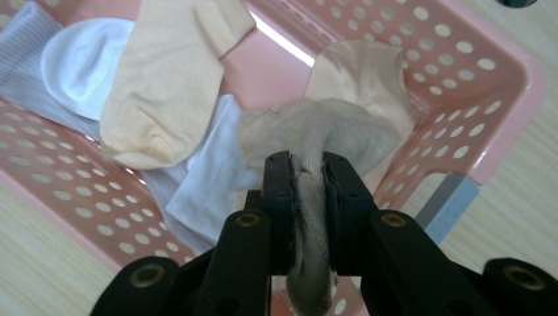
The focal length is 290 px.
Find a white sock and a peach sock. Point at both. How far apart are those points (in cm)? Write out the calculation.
White sock: at (82, 59), depth ≈ 21.1 cm
Peach sock: at (165, 84), depth ≈ 20.3 cm
Difference in the image plane ≈ 6.9 cm
Depth difference = 21.1 - 20.3 = 0.8 cm
Total distance = √(difference in the image plane² + depth difference²) = √(6.9² + 0.8²) = 6.9 cm
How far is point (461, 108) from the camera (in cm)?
18.3
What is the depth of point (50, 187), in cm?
15.2
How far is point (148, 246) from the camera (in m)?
0.166
